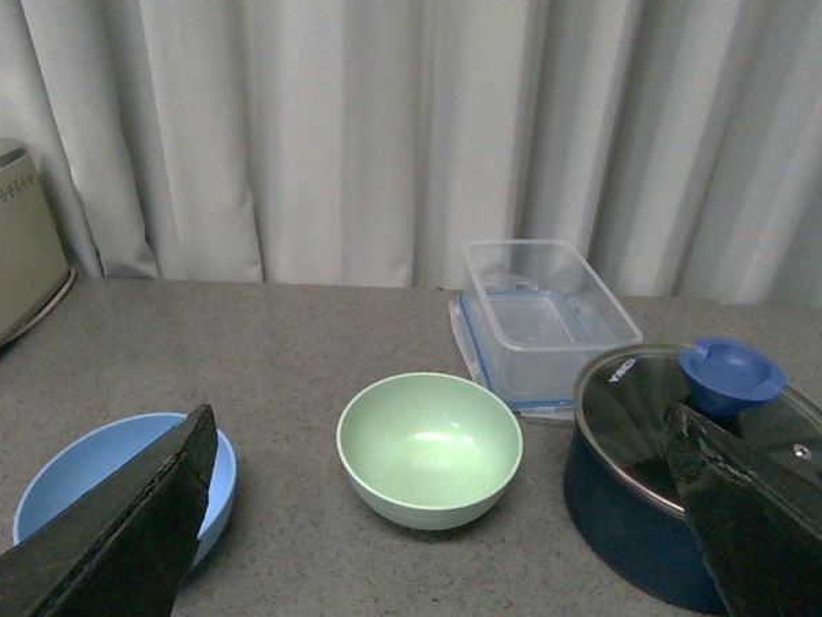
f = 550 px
After spinning the image half a turn, is the blue bowl at (107, 447) on the left-hand side?
A: no
B: yes
A
If the robot was trying to centre the pot at (620, 488), did its aim overshoot to the right?
A: yes
B: no
B
